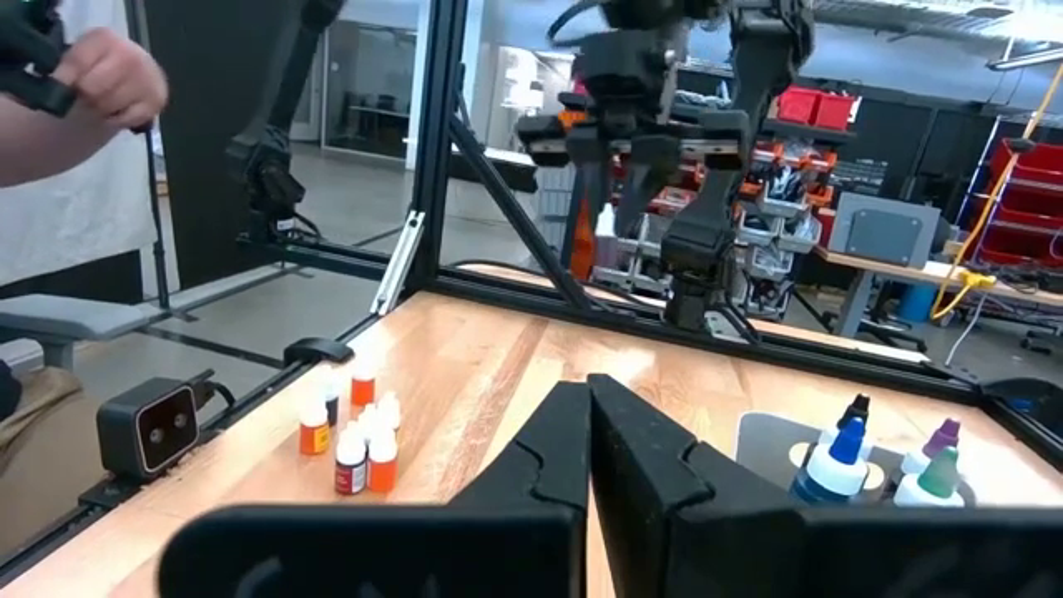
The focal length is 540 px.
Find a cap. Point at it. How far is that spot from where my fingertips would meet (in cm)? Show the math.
Where the fingertips would meet: pixel (586, 393), depth ≈ 10.9 cm
Cap: pixel (939, 480), depth ≈ 27.4 cm
Forward = object depth − fingertip depth = 27.4 − 10.9 = 16.5 cm
Right of the fingertips ≈ 19.7 cm
Down from the fingertips ≈ 7.4 cm
Distance = √(forward² + right² + down²) = √(16.5² + 19.7² + 7.4²) = 26.7 cm
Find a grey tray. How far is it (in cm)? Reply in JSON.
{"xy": [769, 434], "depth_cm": 36.5}
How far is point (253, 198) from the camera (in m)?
0.731
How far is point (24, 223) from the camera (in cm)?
170.9
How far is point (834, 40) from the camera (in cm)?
412.0
